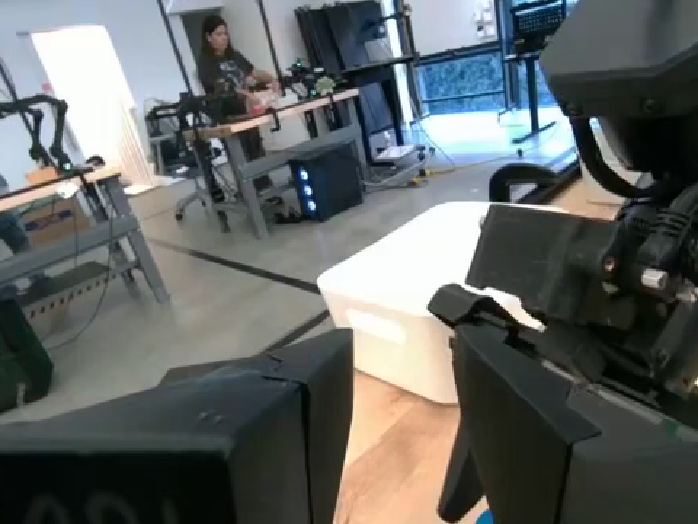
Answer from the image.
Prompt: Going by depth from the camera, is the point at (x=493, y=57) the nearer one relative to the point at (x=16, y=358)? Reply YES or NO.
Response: NO

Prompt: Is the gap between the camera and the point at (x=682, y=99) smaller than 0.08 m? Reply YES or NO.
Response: NO

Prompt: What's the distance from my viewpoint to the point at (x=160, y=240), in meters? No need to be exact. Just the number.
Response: 4.3

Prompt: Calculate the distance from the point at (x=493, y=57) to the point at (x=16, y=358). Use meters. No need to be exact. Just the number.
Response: 4.4

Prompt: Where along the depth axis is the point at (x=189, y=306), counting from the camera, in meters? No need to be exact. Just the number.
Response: 2.8

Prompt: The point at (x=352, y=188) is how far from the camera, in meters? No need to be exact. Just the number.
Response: 3.7

